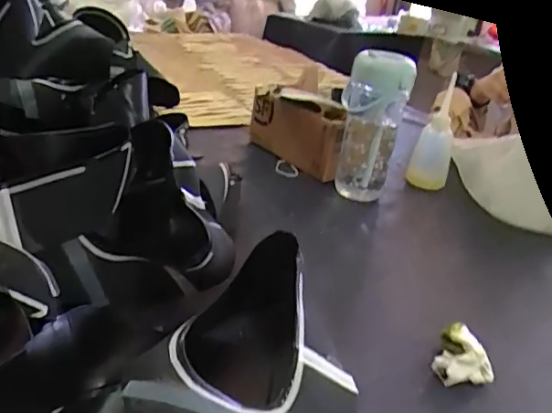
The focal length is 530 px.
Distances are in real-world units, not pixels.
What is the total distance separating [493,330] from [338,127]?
1.261 feet

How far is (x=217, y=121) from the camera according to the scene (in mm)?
1184

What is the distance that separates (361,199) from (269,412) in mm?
497

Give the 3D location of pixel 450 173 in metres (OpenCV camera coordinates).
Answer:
(0.292, -0.056, 0.887)

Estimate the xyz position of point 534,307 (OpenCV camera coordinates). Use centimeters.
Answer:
(29.0, 11.3, 59.5)

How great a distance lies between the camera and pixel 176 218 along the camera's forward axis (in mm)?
579

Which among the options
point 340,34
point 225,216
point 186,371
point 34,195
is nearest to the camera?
point 186,371

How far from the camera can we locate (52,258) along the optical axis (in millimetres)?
483

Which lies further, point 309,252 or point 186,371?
point 309,252

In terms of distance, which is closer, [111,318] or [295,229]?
[111,318]

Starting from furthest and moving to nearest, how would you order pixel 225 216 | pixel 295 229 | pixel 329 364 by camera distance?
pixel 295 229 → pixel 225 216 → pixel 329 364

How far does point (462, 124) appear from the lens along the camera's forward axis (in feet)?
3.479

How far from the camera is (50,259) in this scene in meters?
0.483

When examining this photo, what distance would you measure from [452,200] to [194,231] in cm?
48.0

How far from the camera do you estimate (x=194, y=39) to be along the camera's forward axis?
1.663 m

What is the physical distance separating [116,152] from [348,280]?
0.309 meters

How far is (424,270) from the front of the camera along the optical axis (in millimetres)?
648

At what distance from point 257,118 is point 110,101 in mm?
371

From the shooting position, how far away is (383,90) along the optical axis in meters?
0.734

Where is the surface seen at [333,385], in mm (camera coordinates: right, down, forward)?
(49, 152, 450)

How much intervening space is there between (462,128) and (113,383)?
868 mm

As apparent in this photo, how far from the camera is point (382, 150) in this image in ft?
2.623

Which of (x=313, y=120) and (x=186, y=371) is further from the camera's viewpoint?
(x=313, y=120)
